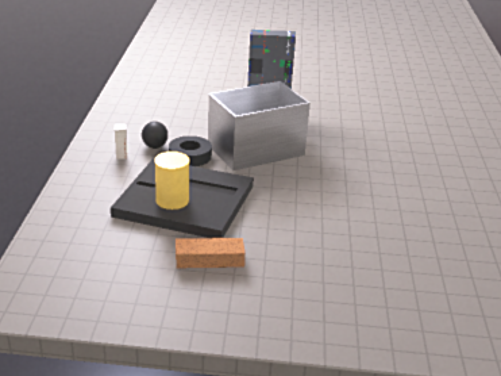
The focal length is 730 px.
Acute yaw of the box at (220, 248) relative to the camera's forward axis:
82 deg
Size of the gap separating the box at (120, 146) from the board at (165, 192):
0.047 m
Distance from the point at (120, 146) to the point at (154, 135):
0.055 m
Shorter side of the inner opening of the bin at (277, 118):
0.083 m
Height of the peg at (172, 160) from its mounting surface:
0.061 m
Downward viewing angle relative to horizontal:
30 deg
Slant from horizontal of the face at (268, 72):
90 deg
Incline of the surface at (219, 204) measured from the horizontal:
0 deg
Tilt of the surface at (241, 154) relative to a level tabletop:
90 deg
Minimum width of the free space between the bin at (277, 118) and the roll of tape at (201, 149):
0.007 m
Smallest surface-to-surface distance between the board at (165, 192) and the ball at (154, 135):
0.046 m
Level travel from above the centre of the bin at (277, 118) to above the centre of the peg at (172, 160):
0.214 m
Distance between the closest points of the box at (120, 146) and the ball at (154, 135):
0.026 m
